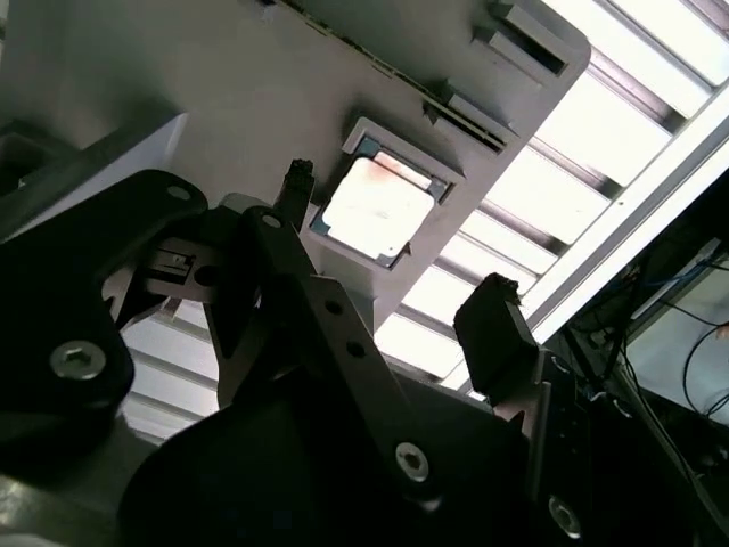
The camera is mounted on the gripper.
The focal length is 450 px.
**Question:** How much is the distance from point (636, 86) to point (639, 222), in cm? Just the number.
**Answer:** 7.3

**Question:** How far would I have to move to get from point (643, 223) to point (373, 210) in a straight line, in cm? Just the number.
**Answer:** 14.9

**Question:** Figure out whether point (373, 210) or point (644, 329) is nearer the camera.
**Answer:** point (373, 210)

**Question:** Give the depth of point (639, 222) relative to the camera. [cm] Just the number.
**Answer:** 24.1

